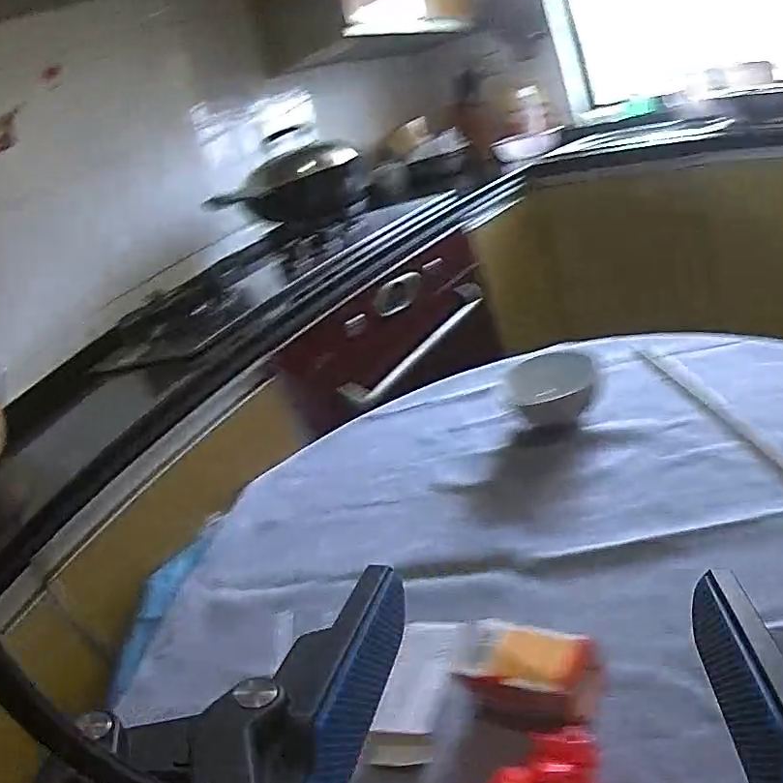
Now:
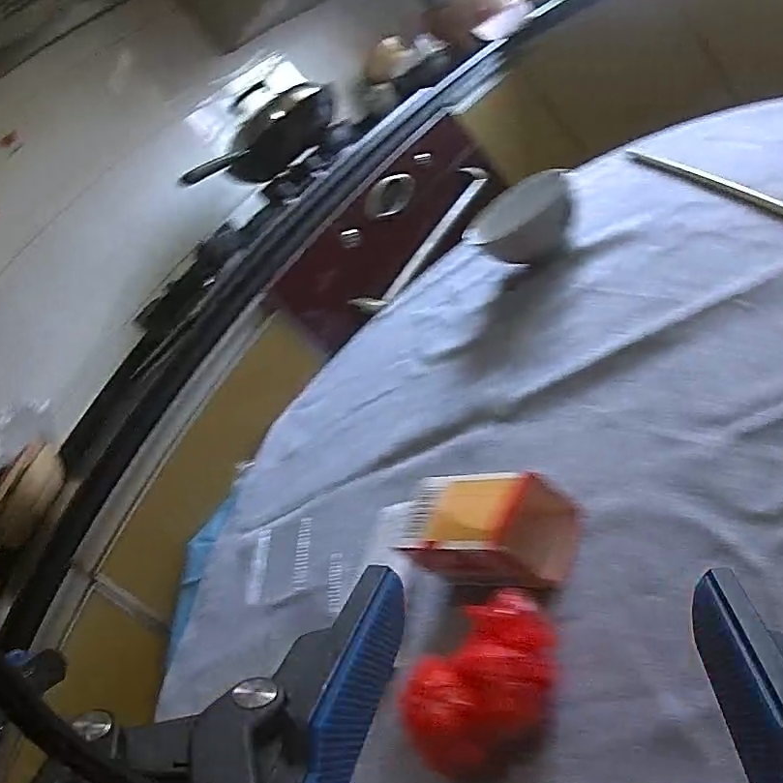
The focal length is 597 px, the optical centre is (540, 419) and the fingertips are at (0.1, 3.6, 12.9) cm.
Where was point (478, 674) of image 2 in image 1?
out of view
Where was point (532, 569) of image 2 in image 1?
[572, 708]
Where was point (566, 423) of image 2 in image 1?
[586, 593]
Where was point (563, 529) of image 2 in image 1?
[592, 681]
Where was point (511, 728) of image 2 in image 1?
out of view
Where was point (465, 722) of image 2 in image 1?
out of view
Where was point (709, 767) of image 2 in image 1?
out of view
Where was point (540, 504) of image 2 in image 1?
[586, 663]
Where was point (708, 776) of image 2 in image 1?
out of view
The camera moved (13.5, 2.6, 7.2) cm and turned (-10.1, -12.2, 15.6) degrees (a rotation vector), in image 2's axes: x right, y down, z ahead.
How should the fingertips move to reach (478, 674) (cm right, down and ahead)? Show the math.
Same point in image 1: out of view, so can't triangulate
Estimated depth ≈ 21.9 cm
Right of the camera ≈ -2.5 cm
Down from the camera ≈ 10.1 cm
From the fingertips = (right, down, depth) - fingertips = (-2.5, 10.1, 21.9) - (0.1, 3.6, 12.9) = (-2.6, 6.5, 9.0) cm
If I closed now, would that point be between the fingertips? no
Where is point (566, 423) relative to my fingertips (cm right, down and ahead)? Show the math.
Same point in image 1: (586, 593)
Lens distortion: small
Corrected for the turn = (586, 593) rotated by (10.1, 12.2, -15.6) degrees = (745, 453)
Disparity in x = 745 - 566 = 179 px
Pixels from centre = 745 - 540 = 205 px
Depth = (focal length · move right - pixels from centre · move ahead) / disparity = (597 · 13.5 - 205 · 7.2) / 179 = (8059.5 - 1476) / 179 = 6583.5 / 179 = 36.8 cm
Right of the camera = (x - centre x) · depth / focal length = (566 - 540) · 36.8 / 597 = 1.6 cm
Down from the camera = (y - centre y) · depth / focal length = (423 - 419) · 36.8 / 597 = 0.2 cm
From the fingertips = (right, down, depth) - fingertips = (1.6, 0.2, 36.8) - (0.1, 3.6, 12.9) = (1.5, -3.4, 23.9) cm
If I closed now, would that point be between the fingertips? no
